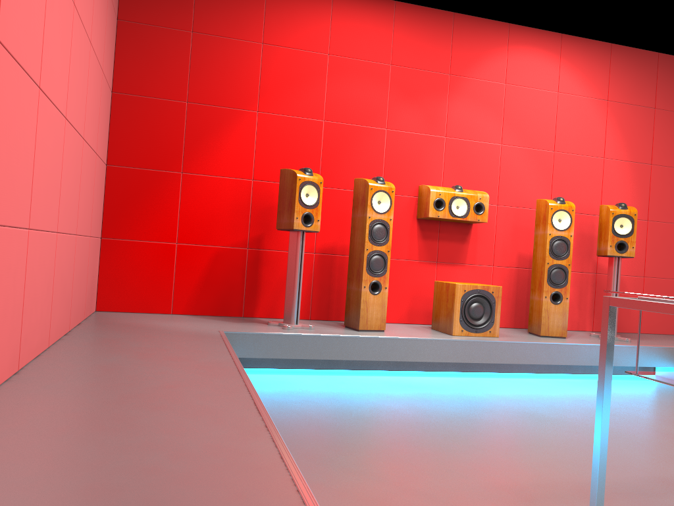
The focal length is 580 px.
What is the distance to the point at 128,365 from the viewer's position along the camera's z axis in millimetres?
2285

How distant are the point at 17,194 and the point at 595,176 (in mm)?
4548

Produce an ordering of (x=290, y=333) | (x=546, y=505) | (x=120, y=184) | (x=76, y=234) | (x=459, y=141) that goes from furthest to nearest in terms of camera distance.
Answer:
(x=459, y=141)
(x=120, y=184)
(x=290, y=333)
(x=76, y=234)
(x=546, y=505)

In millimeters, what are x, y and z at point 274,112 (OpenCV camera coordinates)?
(-457, -1032, 4288)

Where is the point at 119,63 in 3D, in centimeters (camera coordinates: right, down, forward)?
(-149, -130, 400)

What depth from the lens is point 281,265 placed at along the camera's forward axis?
170 inches

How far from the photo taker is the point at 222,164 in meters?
4.19

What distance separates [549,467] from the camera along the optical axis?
219 centimetres

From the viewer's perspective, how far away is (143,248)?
4.05 m

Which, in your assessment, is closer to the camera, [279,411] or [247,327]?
[279,411]

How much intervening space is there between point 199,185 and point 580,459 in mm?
2973

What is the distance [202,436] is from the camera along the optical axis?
4.86ft

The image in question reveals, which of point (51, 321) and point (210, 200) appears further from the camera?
point (210, 200)

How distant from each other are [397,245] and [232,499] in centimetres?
354

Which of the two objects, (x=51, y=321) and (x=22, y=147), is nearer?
(x=22, y=147)

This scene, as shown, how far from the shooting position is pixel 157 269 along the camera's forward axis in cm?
408

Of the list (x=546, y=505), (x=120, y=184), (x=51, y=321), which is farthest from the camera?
(x=120, y=184)

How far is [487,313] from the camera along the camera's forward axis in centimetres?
408

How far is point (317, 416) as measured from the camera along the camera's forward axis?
2670 mm

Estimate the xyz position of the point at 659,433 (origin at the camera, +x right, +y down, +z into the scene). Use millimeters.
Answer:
(1533, 860, 2778)

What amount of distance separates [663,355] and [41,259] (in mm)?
4118

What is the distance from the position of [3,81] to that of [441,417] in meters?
2.24

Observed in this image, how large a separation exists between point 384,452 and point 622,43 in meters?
4.50
